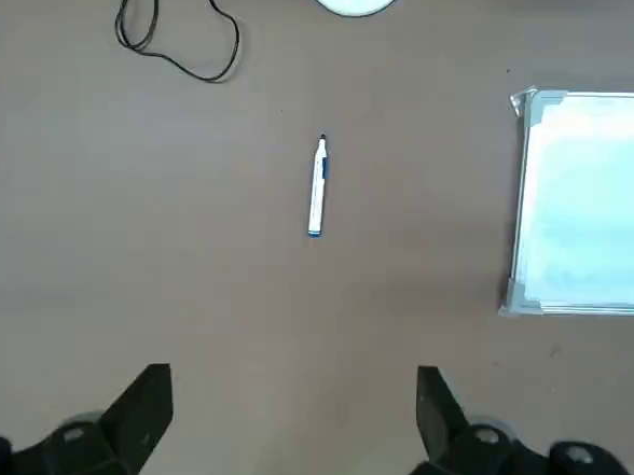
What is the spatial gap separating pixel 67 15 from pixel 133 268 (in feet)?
1.145

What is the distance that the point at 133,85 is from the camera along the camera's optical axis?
0.560m

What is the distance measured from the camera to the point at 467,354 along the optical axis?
0.595 m

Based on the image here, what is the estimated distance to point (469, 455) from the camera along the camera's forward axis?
89 millimetres

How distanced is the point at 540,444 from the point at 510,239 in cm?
31.2

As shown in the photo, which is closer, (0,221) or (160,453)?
(0,221)

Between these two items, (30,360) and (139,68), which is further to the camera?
(30,360)

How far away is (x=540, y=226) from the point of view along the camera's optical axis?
0.556 metres

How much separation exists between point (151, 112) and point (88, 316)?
0.308 meters

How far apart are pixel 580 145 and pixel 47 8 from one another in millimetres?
722

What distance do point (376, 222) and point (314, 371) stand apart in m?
0.234

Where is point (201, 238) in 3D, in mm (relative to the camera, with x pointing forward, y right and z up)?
(586, -162, -1)

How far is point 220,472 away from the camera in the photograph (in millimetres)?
636

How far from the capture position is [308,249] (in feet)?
1.910

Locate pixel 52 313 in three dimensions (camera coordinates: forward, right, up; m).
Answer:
(0.611, -0.388, -0.112)

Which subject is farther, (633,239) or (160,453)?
(160,453)

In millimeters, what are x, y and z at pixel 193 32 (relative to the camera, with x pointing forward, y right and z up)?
(547, -162, 270)

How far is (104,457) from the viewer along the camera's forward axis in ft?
0.282

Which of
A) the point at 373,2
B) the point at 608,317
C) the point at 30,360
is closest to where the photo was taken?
the point at 373,2

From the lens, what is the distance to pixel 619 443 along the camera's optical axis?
23.86 inches

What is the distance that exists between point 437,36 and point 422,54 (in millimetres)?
29

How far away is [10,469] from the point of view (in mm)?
93

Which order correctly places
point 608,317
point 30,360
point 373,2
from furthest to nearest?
point 30,360
point 608,317
point 373,2
